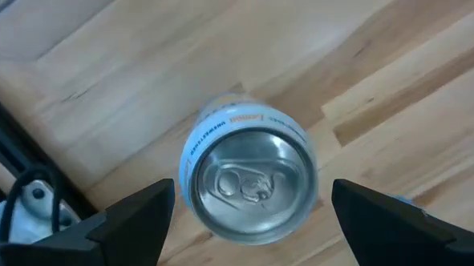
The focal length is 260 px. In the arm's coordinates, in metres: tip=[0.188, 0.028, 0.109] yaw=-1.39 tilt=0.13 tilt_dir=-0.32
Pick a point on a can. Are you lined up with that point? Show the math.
Can: at (249, 171)
Going straight down, the gripper lands at: (257, 191)
Error right in the picture ≈ -0.003 m
Error up in the picture ≈ 0.009 m
Picture right, in the arm's axes = (cos(yaw), sin(yaw)) = (cos(-1.39), sin(-1.39)) = (0.180, -0.984)
Picture up, in the arm's axes = (-sin(yaw), cos(yaw)) = (0.984, 0.180)
Move = error right × picture right + error up × picture up = -0.003 × (0.180, -0.984) + 0.009 × (0.984, 0.180) = (0.008, 0.005) m
New position = tip + move = (0.188, 0.028) + (0.008, 0.005) = (0.196, 0.033) m
Length of the move = √(0.008² + 0.005²) = 0.009 m
Lined up (within 0.02 m)? 0.009 < 0.02, so yes
